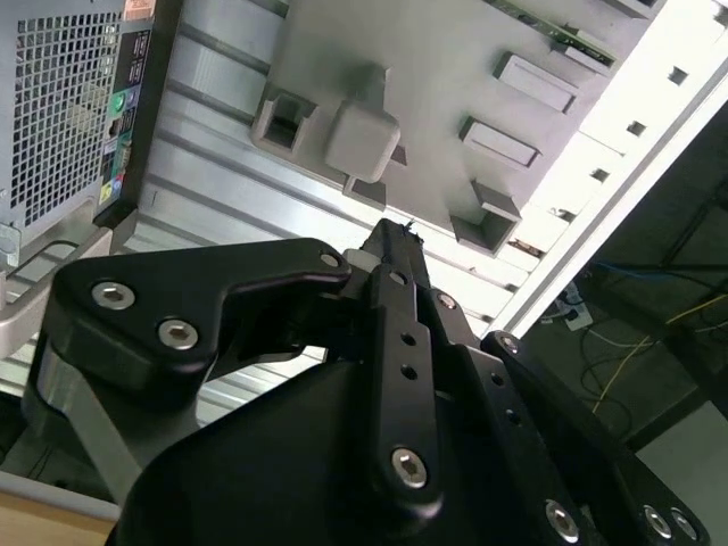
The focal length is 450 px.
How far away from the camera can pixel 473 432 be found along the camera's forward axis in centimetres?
8.5

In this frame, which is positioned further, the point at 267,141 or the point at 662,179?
the point at 662,179

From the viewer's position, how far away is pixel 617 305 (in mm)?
1336

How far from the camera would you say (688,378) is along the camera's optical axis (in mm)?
1519

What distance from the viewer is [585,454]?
0.093 meters

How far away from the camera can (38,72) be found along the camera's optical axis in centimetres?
20.2

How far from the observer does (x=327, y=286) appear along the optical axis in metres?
0.107

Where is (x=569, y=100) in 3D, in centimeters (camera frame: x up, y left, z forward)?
(11.6, -14.1, 30.5)

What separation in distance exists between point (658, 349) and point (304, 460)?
170.6cm

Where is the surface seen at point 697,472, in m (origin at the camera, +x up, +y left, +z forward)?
(-0.674, -1.118, 1.484)

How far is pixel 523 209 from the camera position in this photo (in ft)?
1.198

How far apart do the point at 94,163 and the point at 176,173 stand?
2.95 inches

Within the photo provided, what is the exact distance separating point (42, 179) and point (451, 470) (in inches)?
10.46

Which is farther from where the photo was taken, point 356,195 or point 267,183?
point 267,183

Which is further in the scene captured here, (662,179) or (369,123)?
(662,179)

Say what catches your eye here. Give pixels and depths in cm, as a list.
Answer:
- grey slotted plastic holder (456, 68): 30.6 cm

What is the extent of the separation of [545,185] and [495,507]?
0.327 metres

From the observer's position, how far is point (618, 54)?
11.65 inches
